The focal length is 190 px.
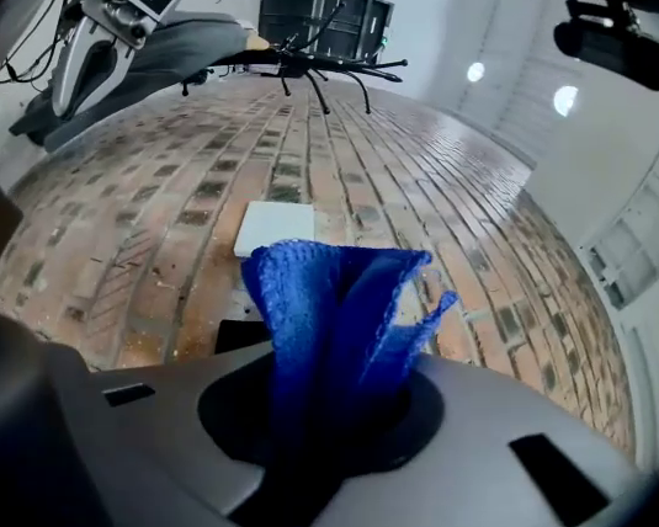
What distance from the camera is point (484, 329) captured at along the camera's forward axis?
0.185 metres

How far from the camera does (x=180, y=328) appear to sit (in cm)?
14.0

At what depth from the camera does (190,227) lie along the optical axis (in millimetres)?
204

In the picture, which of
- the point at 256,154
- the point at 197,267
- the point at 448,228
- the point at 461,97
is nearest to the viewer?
the point at 197,267

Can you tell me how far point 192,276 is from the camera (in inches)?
6.66

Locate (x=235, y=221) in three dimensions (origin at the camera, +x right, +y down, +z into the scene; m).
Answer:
(-0.121, -0.053, 0.221)

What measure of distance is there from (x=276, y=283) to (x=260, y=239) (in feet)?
0.404

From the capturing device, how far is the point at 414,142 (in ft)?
1.856

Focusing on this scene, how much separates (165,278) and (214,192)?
15.2cm

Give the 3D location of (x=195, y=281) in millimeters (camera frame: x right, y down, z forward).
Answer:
(-136, 20, 167)

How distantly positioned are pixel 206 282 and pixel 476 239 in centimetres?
41.3

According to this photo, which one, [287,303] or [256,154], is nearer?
[287,303]

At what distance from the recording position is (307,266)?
10.3 cm

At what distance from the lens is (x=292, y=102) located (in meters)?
0.687

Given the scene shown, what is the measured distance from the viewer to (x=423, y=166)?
42.9 cm

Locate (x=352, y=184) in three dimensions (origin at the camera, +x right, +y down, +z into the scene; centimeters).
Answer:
(4.2, -14.3, 31.4)

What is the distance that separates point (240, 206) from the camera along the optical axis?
0.238m

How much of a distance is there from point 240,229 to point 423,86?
17.249ft

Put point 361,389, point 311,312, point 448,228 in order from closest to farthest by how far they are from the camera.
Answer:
point 361,389 < point 311,312 < point 448,228

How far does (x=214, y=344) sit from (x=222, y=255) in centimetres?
9.4

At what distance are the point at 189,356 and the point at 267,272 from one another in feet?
0.391

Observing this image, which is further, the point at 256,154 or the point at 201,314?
the point at 256,154

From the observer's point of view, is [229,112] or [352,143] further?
[229,112]
